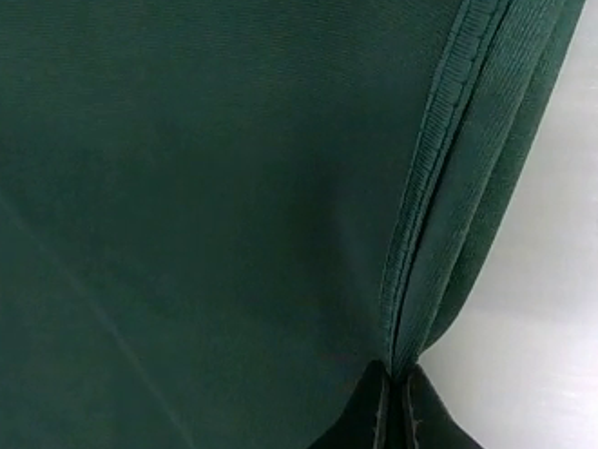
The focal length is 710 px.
### Estimate depth: pixel (153, 350). Give it in millimetres. Roughly is fine.
192

### Tell me how far it is between pixel (102, 442) and pixel (153, 350). Give it in millimetres. Roughly is fine.
41

### i need the depth for pixel (196, 102)
Give it in millimetres. Roughly is fine.
160

### What is the depth value of pixel (287, 44)? Give it in millimetres. Roughly is fine.
148

### What is the depth value of pixel (53, 194)? Give it in millimetres. Roughly is fine.
183

### At what distance from the camera does pixel (133, 223) appear? Give it in millimetres. Roughly is fine.
179

### Could you estimate how far pixel (102, 442) is from the camera? Give it in millimetres. Roughly is fine.
212

